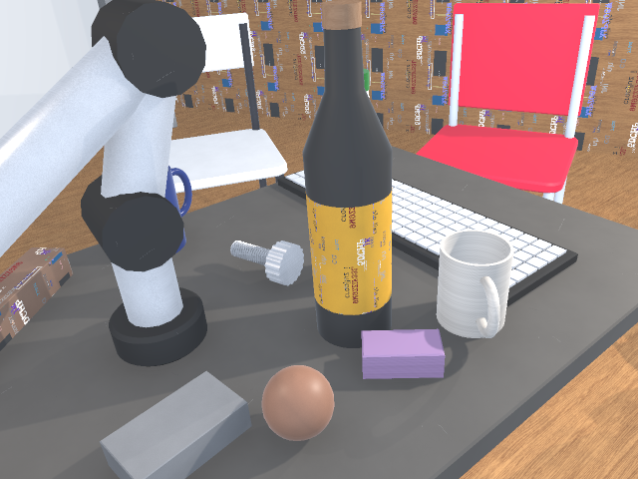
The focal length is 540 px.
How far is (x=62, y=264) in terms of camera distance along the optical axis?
25.34 inches

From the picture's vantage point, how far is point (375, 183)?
0.435 m

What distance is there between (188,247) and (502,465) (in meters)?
0.914

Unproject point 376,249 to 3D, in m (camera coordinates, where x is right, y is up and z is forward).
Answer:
(0.050, -0.009, 0.466)

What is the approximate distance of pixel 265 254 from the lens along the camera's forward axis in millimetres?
616

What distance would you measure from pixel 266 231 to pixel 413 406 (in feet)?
1.168

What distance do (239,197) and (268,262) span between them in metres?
0.264

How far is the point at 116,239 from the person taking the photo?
0.440m

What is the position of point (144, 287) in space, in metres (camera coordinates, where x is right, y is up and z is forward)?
(-0.157, -0.043, 0.486)

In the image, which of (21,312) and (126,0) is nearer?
(126,0)

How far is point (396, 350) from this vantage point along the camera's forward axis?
1.526 ft

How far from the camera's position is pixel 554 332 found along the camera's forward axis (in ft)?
1.681

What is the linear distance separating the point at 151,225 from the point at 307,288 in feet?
0.689

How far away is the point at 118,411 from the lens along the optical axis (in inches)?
18.28

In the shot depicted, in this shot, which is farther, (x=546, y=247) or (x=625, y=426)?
(x=625, y=426)

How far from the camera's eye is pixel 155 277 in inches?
19.14

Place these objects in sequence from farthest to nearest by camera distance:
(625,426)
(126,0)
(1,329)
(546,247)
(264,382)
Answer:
(625,426) → (546,247) → (1,329) → (264,382) → (126,0)
